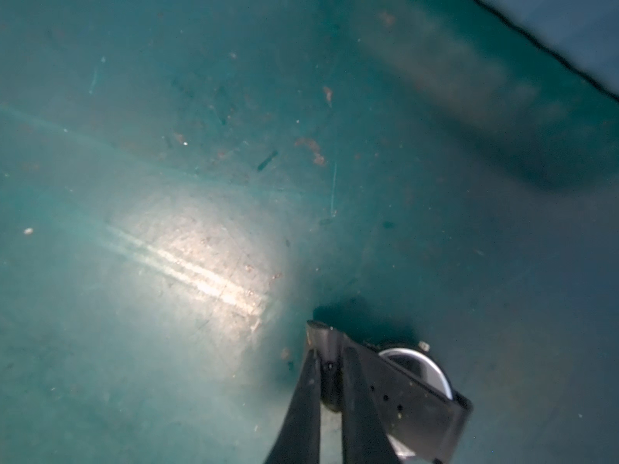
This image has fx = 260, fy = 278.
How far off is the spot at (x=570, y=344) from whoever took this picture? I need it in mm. ~110 mm.
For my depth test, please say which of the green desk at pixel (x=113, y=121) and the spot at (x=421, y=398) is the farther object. The green desk at pixel (x=113, y=121).
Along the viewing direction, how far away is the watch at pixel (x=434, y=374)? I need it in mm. ~100 mm.
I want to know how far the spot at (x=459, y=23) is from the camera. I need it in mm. ~107 mm.
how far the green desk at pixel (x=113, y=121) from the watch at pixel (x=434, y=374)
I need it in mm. ~162 mm.
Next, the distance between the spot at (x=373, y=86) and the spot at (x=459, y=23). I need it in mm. ~45 mm.
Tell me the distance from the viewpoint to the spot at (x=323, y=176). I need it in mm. ~110 mm.
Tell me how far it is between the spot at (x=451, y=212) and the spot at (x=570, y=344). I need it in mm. ~76 mm.
